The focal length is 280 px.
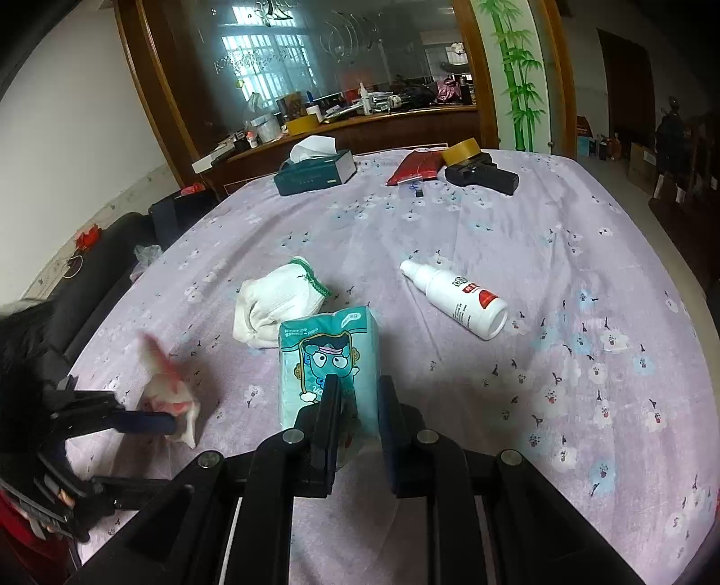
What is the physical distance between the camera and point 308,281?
0.603ft

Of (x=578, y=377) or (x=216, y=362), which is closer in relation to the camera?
(x=578, y=377)

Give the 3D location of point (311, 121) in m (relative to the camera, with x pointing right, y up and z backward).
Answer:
(-0.141, 0.608, -0.731)

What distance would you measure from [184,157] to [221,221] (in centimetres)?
106.2

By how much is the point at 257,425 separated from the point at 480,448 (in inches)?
5.79

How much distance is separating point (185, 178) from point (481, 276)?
5.168 ft

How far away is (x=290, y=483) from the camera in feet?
0.202

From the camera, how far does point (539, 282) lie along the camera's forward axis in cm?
19.5

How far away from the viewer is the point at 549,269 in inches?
7.93

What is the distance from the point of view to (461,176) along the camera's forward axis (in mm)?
352

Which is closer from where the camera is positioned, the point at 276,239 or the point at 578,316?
the point at 578,316

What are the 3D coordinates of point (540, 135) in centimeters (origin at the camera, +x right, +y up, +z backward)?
(60.1, 56.8, -60.5)

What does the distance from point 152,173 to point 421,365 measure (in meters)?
1.786

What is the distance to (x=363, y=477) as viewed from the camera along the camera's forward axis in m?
0.134

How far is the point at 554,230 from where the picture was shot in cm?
23.6

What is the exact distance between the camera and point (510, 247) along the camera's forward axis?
0.778ft

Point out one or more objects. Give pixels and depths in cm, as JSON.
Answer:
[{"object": "counter", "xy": [563, 252], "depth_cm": 20.9}]

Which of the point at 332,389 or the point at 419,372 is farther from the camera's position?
the point at 419,372
